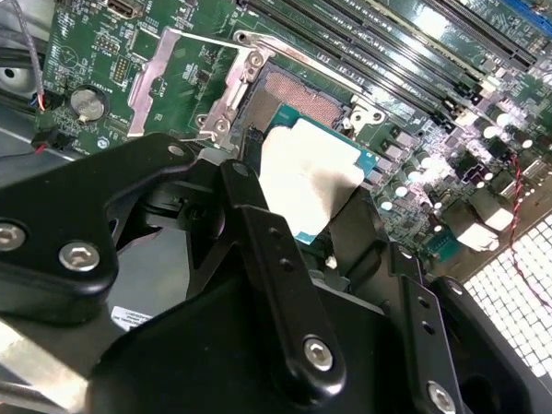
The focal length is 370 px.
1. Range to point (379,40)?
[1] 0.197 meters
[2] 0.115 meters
1
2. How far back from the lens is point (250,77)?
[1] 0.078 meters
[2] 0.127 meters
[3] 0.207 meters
3
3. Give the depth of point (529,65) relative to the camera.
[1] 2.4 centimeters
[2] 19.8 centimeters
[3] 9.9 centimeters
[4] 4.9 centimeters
2
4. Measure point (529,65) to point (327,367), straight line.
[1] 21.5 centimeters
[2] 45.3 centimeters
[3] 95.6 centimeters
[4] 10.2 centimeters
1
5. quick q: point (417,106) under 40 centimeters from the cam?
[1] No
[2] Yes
2
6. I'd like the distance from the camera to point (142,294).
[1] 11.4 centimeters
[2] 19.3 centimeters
2
